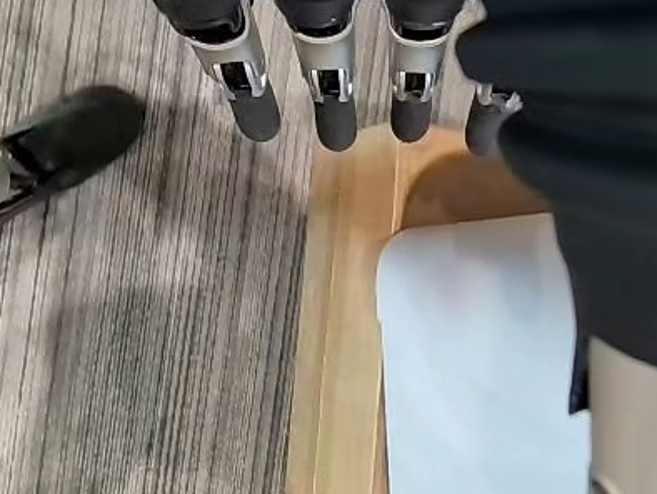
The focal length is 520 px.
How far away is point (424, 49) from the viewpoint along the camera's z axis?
14.6 centimetres

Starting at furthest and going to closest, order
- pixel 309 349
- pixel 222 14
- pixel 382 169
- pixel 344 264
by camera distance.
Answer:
pixel 309 349
pixel 344 264
pixel 382 169
pixel 222 14

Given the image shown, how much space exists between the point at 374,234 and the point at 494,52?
36.1 cm

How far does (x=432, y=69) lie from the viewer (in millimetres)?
156

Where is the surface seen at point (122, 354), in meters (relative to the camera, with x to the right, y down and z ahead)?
(-0.201, 0.106, 0.527)

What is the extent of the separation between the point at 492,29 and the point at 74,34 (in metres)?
0.545

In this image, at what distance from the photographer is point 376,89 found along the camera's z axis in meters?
0.578

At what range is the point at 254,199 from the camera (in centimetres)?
55.2

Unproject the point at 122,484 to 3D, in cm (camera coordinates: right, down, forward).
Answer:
(-20.2, 23.5, 53.1)

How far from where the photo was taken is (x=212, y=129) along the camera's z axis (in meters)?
0.539

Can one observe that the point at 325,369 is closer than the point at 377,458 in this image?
No

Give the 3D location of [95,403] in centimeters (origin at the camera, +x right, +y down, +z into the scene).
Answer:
(-22.4, 15.2, 52.4)

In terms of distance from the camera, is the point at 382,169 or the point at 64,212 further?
the point at 64,212

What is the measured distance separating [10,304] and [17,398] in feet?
0.290

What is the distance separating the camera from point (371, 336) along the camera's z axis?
40.5 centimetres

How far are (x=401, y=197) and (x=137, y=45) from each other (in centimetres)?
31.5

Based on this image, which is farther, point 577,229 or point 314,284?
point 314,284

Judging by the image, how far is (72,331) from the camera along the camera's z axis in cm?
51.9

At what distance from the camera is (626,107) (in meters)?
0.053

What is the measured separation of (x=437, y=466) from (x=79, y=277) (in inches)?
15.09

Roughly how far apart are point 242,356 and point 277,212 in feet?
0.510

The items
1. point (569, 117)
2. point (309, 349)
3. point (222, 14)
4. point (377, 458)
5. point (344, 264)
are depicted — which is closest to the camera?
point (569, 117)

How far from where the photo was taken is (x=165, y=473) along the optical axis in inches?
21.24
